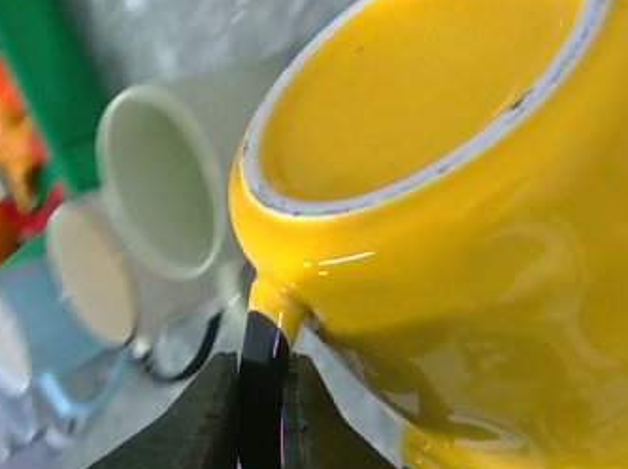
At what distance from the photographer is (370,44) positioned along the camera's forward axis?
14.4 cm

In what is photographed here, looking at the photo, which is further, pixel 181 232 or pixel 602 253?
pixel 181 232

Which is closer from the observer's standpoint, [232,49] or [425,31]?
[425,31]

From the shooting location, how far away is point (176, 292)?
407 mm

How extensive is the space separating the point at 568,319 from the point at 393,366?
2.8 centimetres

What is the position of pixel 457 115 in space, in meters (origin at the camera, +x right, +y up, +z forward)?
(0.022, 0.018, 0.116)

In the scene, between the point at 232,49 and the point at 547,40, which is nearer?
the point at 547,40

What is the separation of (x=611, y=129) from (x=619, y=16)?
1.6 cm

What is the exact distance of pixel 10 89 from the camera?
1.689ft

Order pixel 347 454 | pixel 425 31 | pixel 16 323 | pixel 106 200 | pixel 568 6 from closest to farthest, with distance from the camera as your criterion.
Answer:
pixel 347 454
pixel 568 6
pixel 425 31
pixel 106 200
pixel 16 323

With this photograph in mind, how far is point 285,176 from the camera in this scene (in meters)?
0.129

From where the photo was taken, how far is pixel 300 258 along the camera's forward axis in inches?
4.45

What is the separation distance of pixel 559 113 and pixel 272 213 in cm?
4.6

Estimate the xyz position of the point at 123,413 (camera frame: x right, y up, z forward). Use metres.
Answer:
(-0.170, -0.160, 0.646)

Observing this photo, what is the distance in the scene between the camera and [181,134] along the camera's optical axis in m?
0.379

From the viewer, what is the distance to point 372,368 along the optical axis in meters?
0.124

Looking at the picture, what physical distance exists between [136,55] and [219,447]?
40.5 centimetres

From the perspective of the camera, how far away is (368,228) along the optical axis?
10.4cm

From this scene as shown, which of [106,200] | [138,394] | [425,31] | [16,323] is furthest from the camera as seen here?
[138,394]

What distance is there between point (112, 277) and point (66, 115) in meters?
0.125

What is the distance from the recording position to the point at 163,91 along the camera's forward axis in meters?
0.315

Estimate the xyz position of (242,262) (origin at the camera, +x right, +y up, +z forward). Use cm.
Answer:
(-3.4, -1.3, 34.4)
